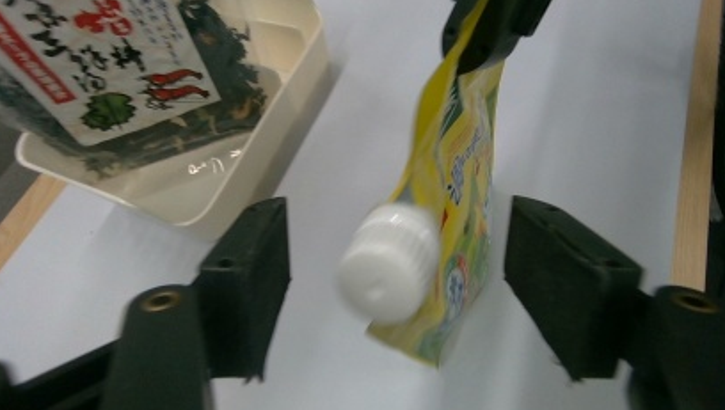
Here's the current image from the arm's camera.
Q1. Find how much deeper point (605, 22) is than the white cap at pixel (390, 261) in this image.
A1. 238 mm.

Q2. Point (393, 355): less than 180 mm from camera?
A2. Nope.

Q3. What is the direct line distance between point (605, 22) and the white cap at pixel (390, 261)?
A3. 361 mm.

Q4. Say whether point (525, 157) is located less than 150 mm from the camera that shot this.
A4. Nope.

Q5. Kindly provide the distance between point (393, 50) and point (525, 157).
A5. 164 mm.

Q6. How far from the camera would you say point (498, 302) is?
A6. 258 mm.

